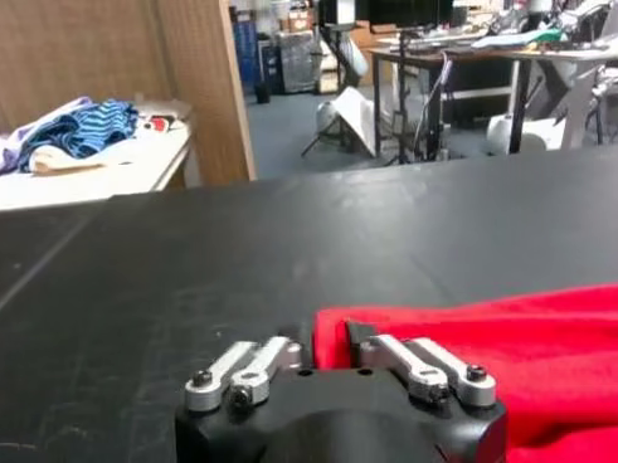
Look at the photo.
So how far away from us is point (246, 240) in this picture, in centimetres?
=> 39.9 cm
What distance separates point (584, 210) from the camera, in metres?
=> 0.395 m
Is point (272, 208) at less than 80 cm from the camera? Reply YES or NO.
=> YES
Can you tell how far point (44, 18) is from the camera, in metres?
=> 1.076 m
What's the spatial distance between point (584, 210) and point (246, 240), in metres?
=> 0.328 m
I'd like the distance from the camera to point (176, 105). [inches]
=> 39.5 in
